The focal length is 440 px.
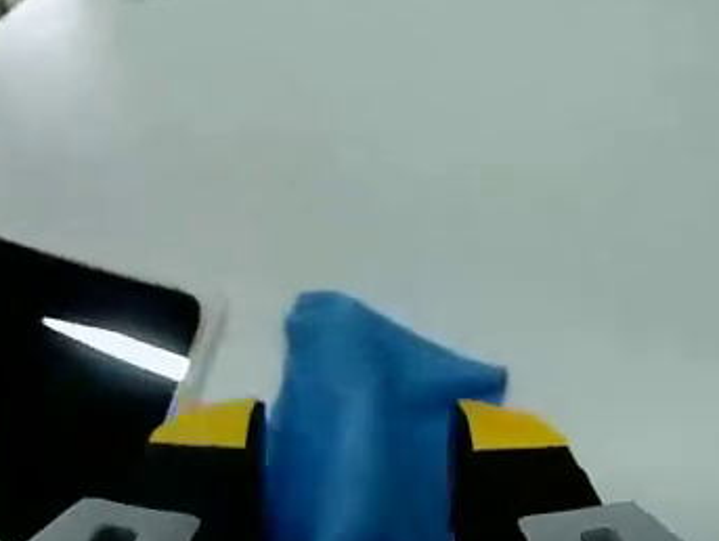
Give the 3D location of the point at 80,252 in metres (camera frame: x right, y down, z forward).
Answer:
(-0.154, -0.005, 0.211)

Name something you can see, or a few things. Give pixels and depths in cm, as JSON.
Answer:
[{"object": "crumpled blue cleaning cloth", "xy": [365, 439], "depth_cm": 13.0}]

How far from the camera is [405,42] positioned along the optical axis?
28.1 centimetres

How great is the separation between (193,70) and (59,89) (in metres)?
0.158

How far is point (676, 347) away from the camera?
154 mm

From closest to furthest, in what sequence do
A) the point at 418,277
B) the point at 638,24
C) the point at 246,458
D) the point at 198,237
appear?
the point at 246,458
the point at 418,277
the point at 198,237
the point at 638,24

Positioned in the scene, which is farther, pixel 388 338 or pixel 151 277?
pixel 151 277

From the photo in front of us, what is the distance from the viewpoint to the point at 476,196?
0.206 m

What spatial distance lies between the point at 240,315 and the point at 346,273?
4.9 centimetres

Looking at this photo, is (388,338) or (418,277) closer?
(388,338)

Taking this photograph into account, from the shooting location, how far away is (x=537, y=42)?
0.885ft

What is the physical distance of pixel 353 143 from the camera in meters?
0.232

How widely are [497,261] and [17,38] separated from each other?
714 mm

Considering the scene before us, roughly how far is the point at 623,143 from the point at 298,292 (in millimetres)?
196

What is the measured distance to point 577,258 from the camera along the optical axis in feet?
0.598

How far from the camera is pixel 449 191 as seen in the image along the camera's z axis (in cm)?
20.8

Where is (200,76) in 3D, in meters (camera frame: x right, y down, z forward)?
(-0.118, -0.141, 0.289)

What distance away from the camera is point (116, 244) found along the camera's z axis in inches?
8.34
